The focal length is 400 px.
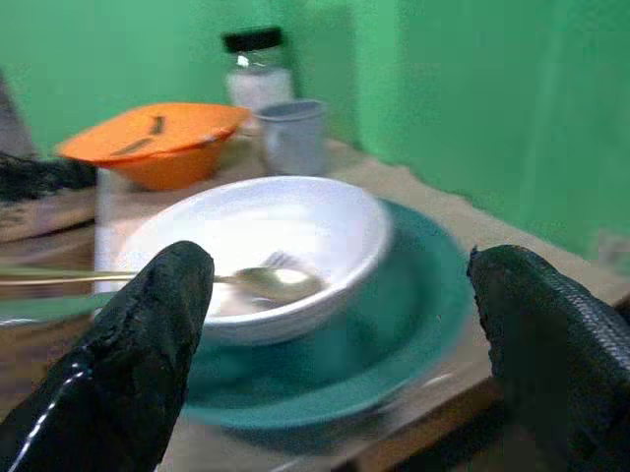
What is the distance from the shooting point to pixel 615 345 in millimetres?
60

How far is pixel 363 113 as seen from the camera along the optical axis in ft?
1.652

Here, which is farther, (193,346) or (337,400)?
(337,400)

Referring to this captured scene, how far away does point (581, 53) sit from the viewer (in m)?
0.256

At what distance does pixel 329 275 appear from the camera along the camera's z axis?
0.262 metres

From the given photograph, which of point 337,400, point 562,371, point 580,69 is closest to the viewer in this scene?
point 562,371

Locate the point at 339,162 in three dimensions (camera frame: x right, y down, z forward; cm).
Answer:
(3.3, -9.1, 51.2)

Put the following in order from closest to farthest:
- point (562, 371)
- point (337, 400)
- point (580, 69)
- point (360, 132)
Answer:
point (562, 371), point (337, 400), point (580, 69), point (360, 132)

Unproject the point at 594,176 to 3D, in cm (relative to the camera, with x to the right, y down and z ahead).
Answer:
(19.3, -3.9, 27.1)

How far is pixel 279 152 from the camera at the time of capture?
45.5 centimetres

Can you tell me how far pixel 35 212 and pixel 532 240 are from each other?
2.888 feet

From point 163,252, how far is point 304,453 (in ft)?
0.470

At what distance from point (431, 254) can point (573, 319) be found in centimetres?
21.1

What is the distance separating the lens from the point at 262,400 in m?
0.191

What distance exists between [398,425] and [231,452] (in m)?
0.083

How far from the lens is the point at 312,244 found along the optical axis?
0.289 metres

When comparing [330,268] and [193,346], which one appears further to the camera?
[330,268]

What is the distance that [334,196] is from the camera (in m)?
0.283

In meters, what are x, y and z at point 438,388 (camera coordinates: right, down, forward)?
(0.068, 0.085, 0.215)

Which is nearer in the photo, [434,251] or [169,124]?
[434,251]

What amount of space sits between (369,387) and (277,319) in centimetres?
5.4

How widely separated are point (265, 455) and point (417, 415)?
7.9 cm

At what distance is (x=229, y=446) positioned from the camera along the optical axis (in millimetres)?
193
